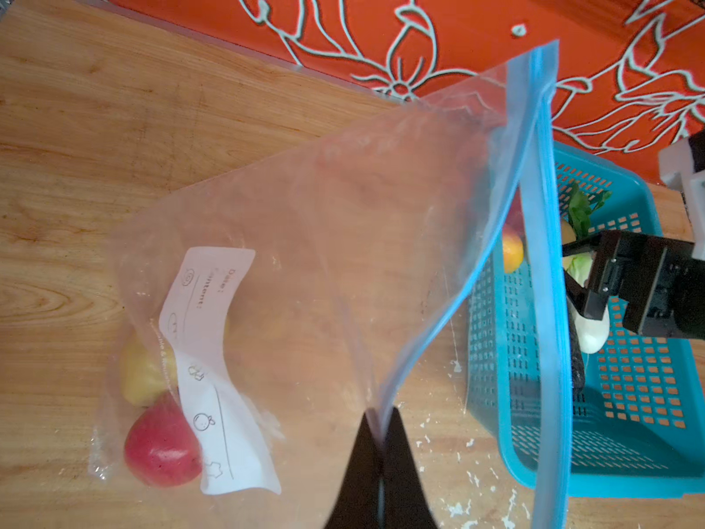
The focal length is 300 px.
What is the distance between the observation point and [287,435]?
0.31m

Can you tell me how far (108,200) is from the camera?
33.2 cm

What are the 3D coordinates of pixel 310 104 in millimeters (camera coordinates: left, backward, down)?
(58, -421, -214)

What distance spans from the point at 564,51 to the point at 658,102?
0.667 ft

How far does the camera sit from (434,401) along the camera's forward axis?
1.124 feet

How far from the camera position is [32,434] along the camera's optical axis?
0.27 metres

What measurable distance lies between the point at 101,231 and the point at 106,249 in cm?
2.0

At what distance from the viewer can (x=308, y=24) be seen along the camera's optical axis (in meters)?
0.40

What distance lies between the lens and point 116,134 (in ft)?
1.16

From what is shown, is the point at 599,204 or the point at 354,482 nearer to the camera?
the point at 354,482

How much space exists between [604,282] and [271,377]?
0.31 meters

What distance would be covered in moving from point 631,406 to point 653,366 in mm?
55

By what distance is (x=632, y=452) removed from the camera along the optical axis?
308 millimetres

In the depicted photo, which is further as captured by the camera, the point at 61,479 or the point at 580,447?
the point at 580,447

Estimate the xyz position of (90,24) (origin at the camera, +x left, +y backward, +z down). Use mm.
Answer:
(317, -382, -274)

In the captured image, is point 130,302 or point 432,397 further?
point 432,397

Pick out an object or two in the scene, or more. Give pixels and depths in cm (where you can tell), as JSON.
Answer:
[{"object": "clear zip-top bag", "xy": [314, 238]}, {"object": "blue zipper", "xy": [543, 274]}, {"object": "tan potato", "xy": [140, 370], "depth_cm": 29.6}, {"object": "red apple", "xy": [161, 451], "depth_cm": 23.8}]

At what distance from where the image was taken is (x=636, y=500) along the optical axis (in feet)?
1.19
